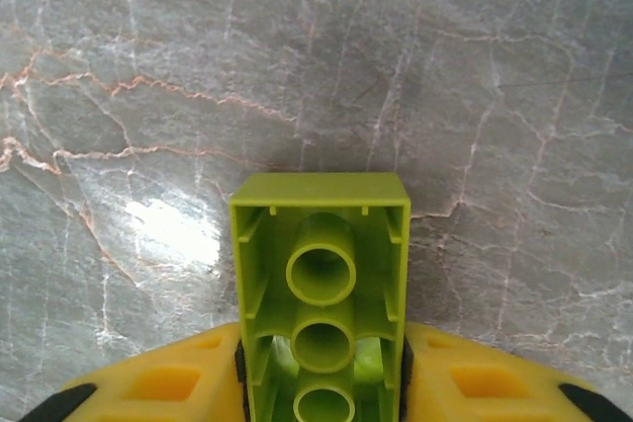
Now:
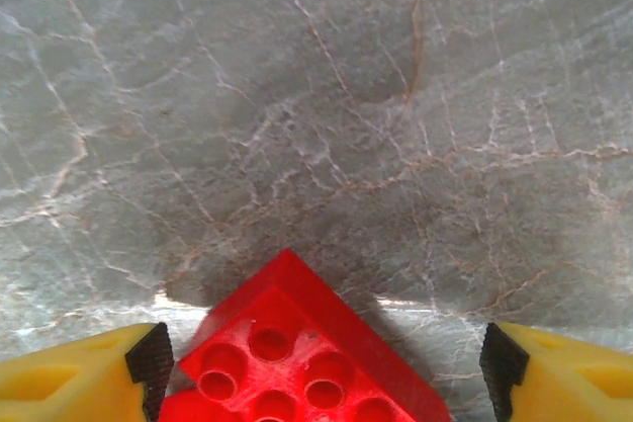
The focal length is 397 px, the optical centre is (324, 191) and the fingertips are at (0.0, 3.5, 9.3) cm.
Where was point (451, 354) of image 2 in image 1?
out of view
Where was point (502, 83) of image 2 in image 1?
out of view
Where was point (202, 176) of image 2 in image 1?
[524, 294]
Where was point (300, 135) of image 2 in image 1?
[627, 315]
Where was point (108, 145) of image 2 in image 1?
[474, 222]
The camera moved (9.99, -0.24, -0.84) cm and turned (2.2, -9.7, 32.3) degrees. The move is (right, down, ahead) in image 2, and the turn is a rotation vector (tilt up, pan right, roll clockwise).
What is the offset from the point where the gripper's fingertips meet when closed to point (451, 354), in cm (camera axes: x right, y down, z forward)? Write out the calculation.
In image 1: out of view, so can't triangulate
Estimated depth ≈ 10.5 cm
Right of the camera = (x - centre x) · depth / focal length = (451 - 324) · 10.5 / 397 = 3.4 cm
Down from the camera = (y - centre y) · depth / focal length = (354 - 191) · 10.5 / 397 = 4.3 cm
Offset = (right, down, depth) - fingertips = (3.4, 4.3, 10.5) - (0.0, 3.5, 9.3) = (3.4, 0.8, 1.2) cm
Would the fingertips close on that exact spot? maybe
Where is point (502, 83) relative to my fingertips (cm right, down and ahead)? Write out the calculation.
In image 1: out of view, so can't triangulate
Estimated depth ≈ 8.4 cm
Right of the camera = (x - centre x) · depth / focal length = (502 - 324) · 8.4 / 397 = 3.8 cm
Down from the camera = (y - centre y) · depth / focal length = (83 - 191) · 8.4 / 397 = -2.3 cm
Offset = (right, down, depth) - fingertips = (3.8, -2.3, 8.4) - (0.0, 3.5, 9.3) = (3.8, -5.8, -0.9) cm
Would the fingertips close on that exact spot? no
